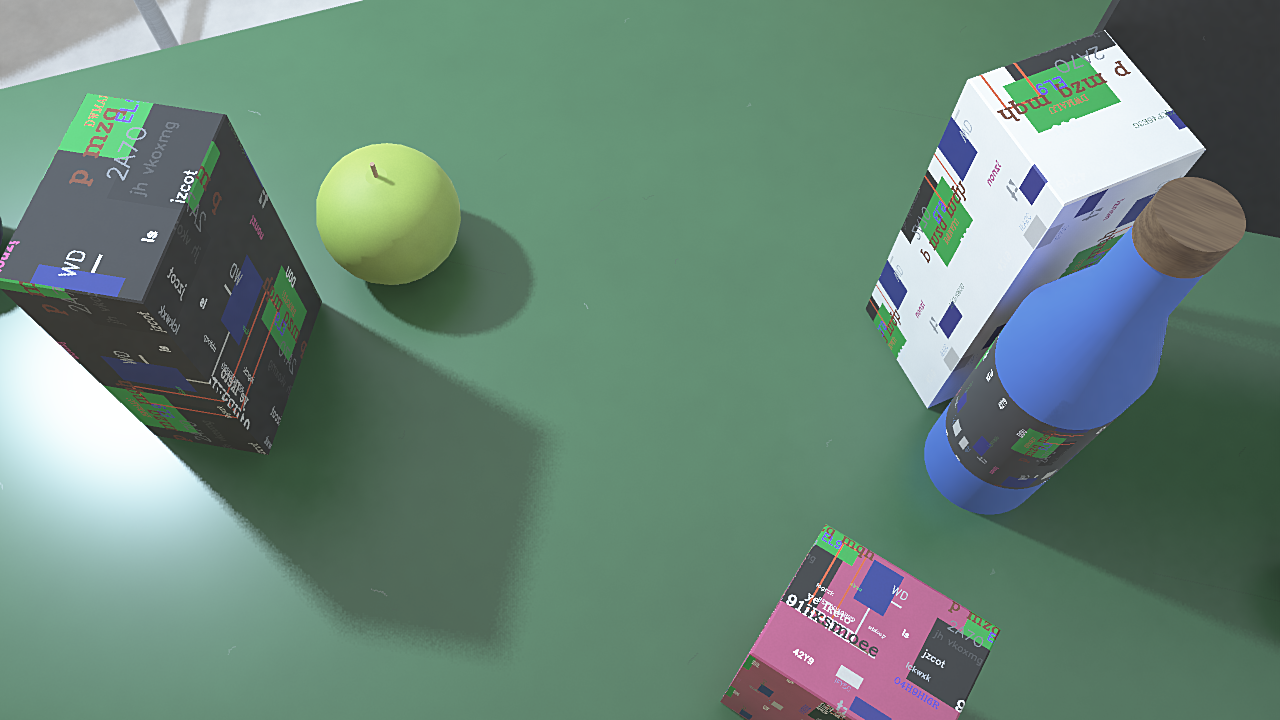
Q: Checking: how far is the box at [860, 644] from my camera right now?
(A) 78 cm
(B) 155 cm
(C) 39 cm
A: (C)
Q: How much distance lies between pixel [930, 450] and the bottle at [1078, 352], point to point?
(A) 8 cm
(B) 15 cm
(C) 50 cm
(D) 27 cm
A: (B)
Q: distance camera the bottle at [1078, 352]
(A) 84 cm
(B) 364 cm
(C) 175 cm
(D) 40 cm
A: (D)
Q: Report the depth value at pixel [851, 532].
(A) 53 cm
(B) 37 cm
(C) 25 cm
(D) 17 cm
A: (A)
